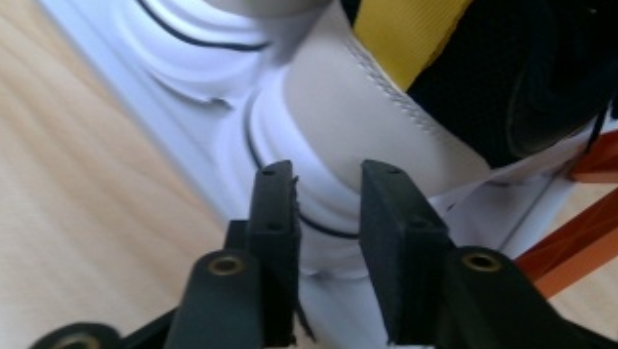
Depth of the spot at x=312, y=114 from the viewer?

0.128 metres

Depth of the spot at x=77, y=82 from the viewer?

0.172 metres

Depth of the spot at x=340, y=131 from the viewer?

0.125 metres

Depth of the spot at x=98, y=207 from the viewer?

0.154 metres

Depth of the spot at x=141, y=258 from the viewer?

0.151 metres

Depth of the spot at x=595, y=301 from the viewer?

0.197 metres

